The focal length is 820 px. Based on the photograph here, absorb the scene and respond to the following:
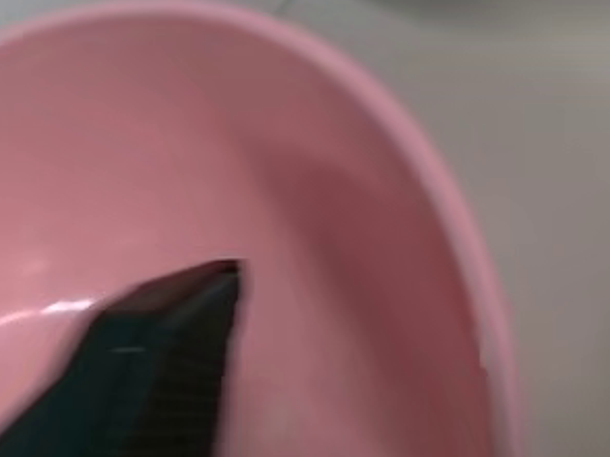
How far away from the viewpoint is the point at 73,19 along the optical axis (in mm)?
137

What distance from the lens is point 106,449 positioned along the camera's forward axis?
66 millimetres

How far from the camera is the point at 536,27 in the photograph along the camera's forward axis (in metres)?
0.166

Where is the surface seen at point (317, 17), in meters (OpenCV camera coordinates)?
(0.004, -0.052, 0.202)

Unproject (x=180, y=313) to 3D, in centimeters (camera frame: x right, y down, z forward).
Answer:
(-1.1, 0.8, 8.1)

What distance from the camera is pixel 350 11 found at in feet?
0.646

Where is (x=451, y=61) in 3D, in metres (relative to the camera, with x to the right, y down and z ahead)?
(0.032, -0.036, 0.174)

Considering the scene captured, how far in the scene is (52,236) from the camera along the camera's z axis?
170 mm

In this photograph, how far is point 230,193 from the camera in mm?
153

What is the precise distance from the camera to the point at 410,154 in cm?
10.2

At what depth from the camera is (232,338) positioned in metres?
0.100

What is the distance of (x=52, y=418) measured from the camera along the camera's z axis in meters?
0.068
